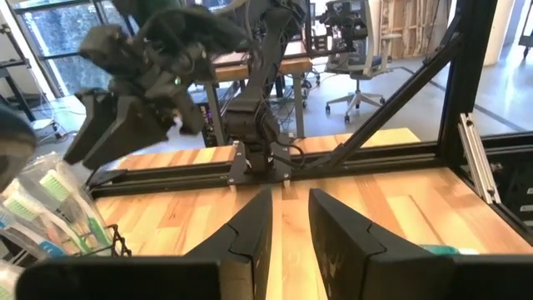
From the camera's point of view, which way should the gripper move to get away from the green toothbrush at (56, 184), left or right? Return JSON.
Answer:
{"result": "right"}
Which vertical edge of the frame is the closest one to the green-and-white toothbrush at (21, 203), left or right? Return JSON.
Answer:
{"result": "left"}
